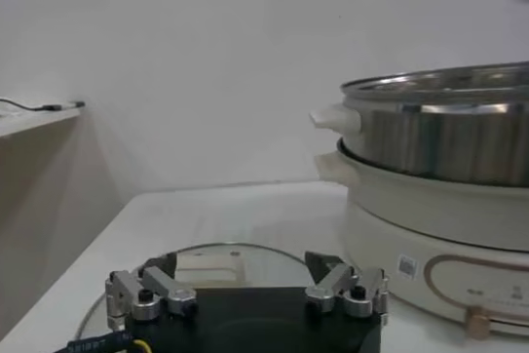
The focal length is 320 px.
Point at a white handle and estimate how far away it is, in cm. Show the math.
Pixel: (337, 119)
Endpoints: (312, 118), (360, 118)
Apparent span = 360 - 312 = 48 px
Physical span ≈ 4.9 cm
Depth = focal length * physical span / apparent span = 320 * 4.9 / 48 = 32.7 cm
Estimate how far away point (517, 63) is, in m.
0.414
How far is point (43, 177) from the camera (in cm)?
75.8
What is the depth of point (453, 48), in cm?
60.2
